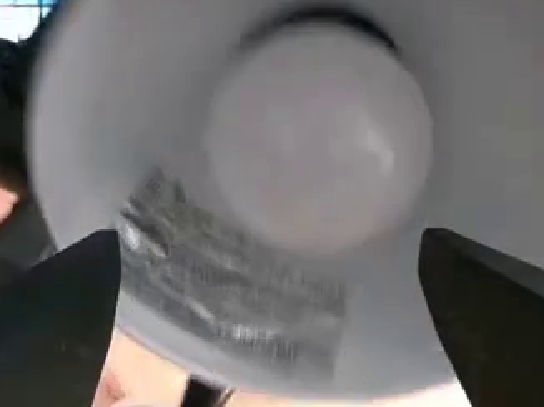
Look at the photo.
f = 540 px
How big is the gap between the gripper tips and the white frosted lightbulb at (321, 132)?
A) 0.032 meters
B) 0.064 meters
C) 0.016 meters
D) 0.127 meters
B
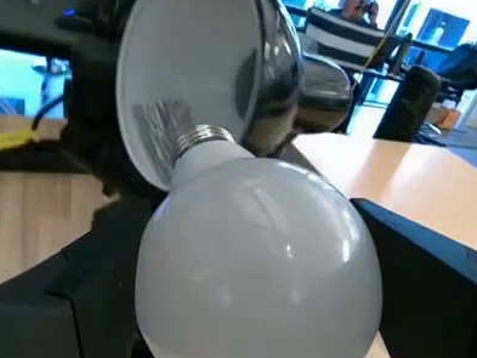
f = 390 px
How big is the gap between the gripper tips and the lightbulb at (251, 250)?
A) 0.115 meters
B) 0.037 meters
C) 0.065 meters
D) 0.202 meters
B
